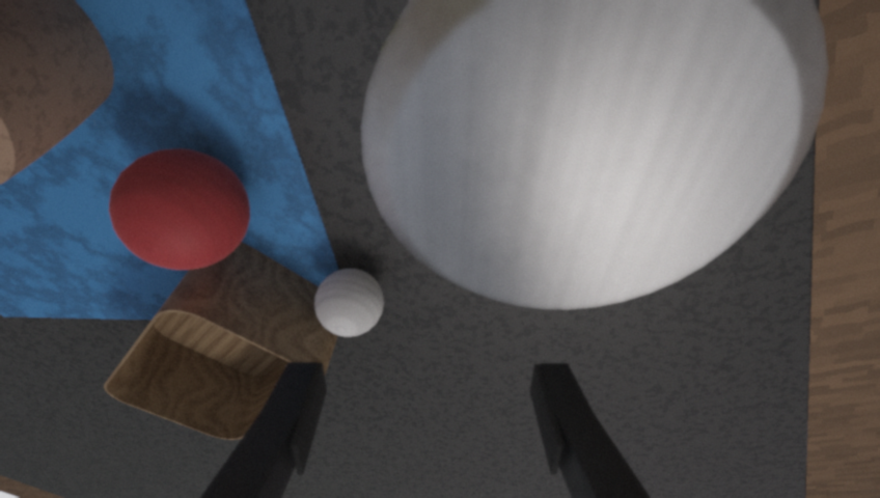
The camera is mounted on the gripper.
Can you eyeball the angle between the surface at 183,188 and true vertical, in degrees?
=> 25
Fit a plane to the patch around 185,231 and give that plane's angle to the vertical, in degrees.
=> 53
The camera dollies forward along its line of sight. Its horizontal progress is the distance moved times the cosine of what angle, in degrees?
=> 47
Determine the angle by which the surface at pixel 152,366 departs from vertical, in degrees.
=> 0
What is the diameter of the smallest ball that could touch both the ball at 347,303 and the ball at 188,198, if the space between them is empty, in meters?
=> 0.049
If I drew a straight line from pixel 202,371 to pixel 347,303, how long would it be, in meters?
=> 0.185
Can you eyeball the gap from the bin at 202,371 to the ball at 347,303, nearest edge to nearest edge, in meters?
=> 0.007
